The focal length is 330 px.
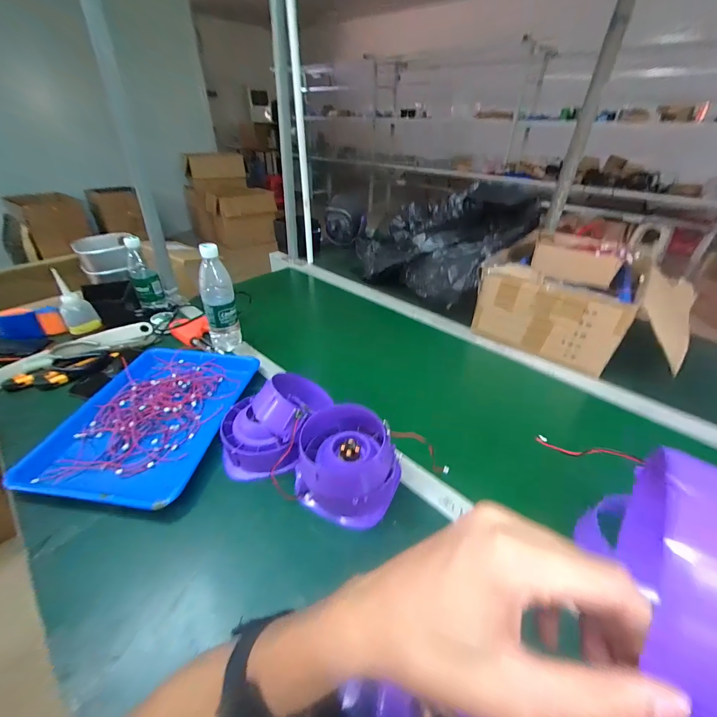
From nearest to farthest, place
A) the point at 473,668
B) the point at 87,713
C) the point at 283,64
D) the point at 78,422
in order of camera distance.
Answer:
the point at 473,668, the point at 87,713, the point at 78,422, the point at 283,64

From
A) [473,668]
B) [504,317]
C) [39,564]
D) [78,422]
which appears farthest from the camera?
[504,317]

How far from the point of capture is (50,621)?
13.78 inches

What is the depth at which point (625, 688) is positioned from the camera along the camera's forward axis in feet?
0.412

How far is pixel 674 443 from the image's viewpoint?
22.91 inches

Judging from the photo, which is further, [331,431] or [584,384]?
[584,384]

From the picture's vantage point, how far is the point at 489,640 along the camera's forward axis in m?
0.132

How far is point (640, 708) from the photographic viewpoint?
0.122 m

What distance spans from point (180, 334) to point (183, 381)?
20.6 centimetres

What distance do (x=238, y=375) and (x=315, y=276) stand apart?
0.603 metres

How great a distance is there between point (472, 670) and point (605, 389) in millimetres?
706

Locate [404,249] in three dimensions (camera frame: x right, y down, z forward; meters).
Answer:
(0.130, -0.309, 0.944)

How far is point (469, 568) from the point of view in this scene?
0.142 m

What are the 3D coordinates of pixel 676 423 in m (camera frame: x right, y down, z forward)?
(0.566, 0.115, 0.594)

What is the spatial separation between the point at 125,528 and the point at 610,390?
854mm

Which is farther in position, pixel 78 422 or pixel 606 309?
pixel 606 309

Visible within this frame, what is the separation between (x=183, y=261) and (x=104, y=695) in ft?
3.796

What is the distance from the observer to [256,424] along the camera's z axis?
1.673ft

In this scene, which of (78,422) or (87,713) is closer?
(87,713)

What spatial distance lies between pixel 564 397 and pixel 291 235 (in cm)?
96.3

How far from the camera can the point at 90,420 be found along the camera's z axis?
0.554 metres

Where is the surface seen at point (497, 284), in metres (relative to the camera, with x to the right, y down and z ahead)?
(0.306, -0.163, 0.736)

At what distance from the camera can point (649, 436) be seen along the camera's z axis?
608mm
